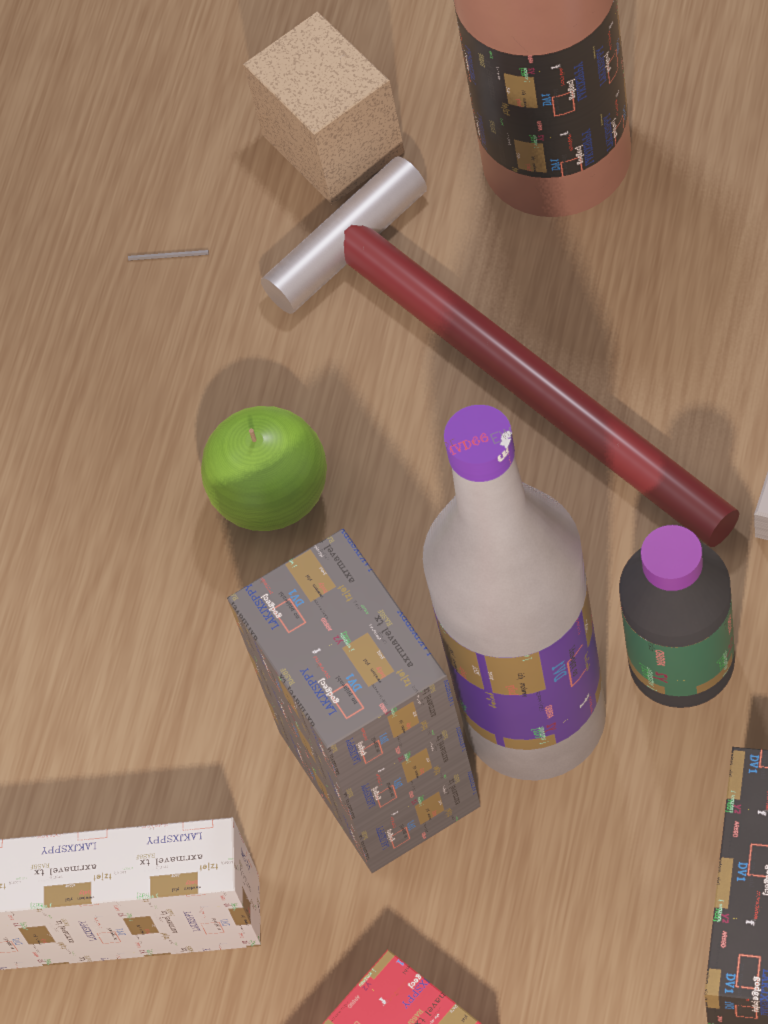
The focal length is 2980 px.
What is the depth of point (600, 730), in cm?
156.7
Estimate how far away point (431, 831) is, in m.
1.55
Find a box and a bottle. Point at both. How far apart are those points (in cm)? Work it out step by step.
Box: pixel (324, 107), depth ~ 170.1 cm
Bottle: pixel (513, 609), depth ~ 139.8 cm
Gap in the image plane ~ 29.2 cm
Depth gap = 170.1 - 139.8 = 30.3 cm
Distance = sqrt(gap in the image plane**2 + depth gap**2) = sqrt(29.2**2 + 30.3**2) = 42.1 cm
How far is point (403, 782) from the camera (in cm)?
148.7
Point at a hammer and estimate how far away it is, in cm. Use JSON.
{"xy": [486, 344], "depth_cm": 166.8}
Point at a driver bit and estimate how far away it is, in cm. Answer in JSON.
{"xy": [168, 255], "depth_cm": 175.1}
